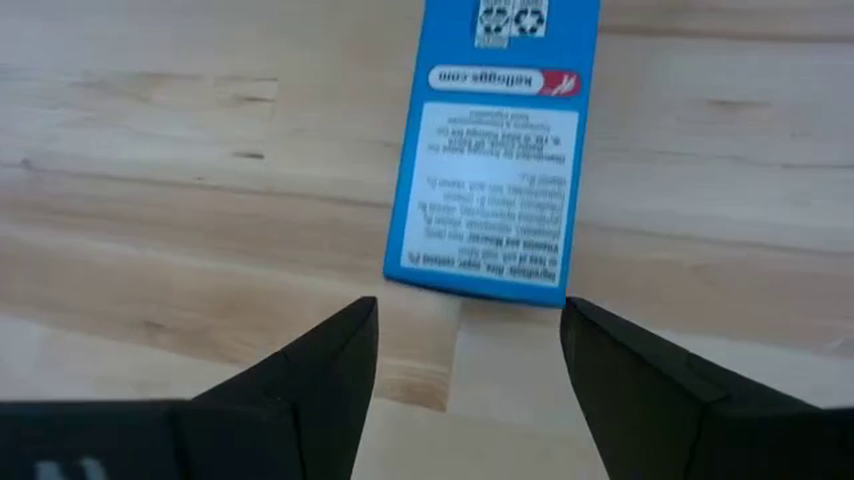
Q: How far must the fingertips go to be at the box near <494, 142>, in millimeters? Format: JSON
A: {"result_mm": 44}
